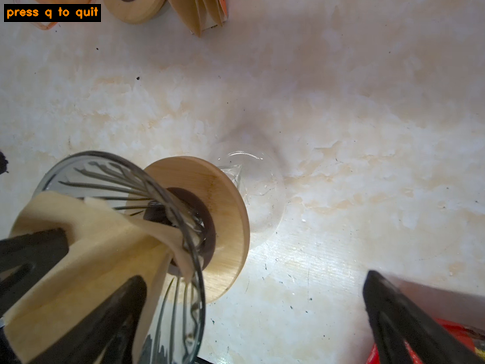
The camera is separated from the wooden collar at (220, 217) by 6 inches.
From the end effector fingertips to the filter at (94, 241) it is 3 inches.
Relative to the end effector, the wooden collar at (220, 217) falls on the left.
